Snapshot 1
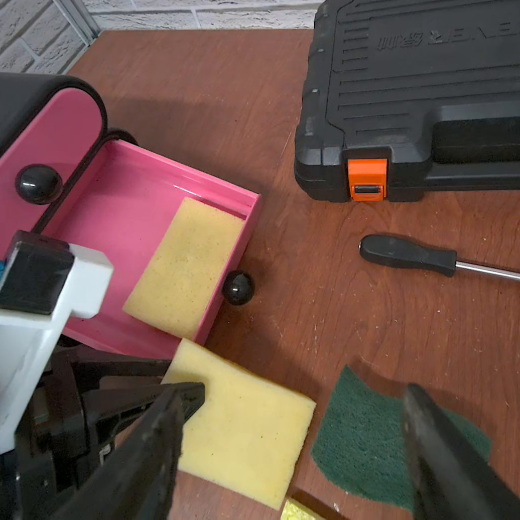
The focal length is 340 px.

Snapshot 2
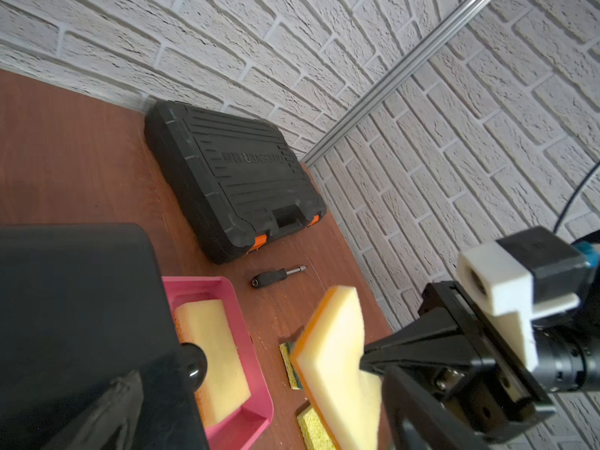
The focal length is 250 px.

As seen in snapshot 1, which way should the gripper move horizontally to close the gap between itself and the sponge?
Left.
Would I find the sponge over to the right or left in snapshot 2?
Left.
